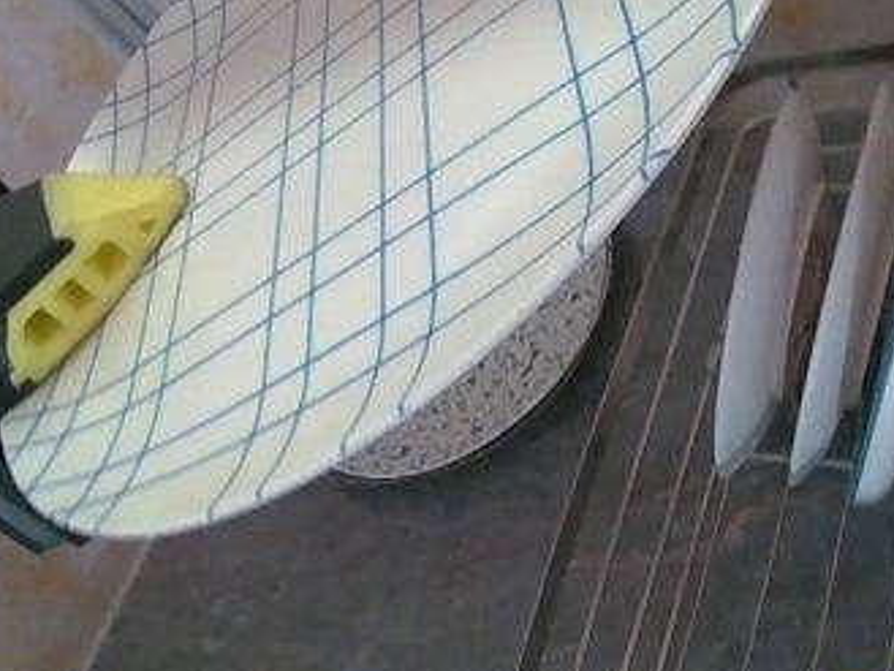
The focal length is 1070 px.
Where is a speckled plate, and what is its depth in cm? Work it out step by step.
Position in the image: (495, 403)
Edges: (385, 483), (604, 301)
Size in pixels = sqrt((604 - 385)**2 + (483 - 301)**2) = 285 px
Physical size ~ 17.6 cm
Distance = focal length * physical size / size in pixels = 1070 * 17.6 / 285 = 66.1 cm
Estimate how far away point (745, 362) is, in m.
0.425
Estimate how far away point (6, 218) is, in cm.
28.6
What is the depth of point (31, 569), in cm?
82.3
